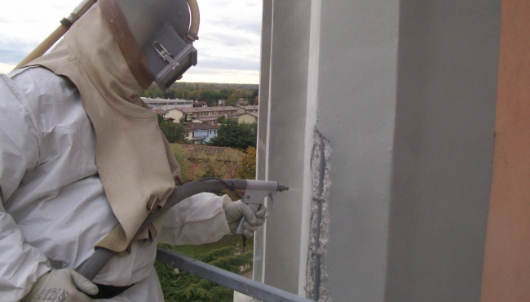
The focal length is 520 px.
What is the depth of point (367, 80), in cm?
149.9
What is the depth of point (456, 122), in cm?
155.6
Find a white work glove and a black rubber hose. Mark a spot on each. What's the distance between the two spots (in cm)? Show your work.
White work glove: pixel (246, 213), depth ~ 170.4 cm
Black rubber hose: pixel (170, 202), depth ~ 149.6 cm
Offset across the image ~ 21.8 cm
Depth offset = 170.4 - 149.6 = 20.8 cm
Distance = sqrt(offset across the image**2 + depth offset**2) = sqrt(21.8**2 + 20.8**2) = 30.1 cm
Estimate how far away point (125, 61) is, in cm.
149.9
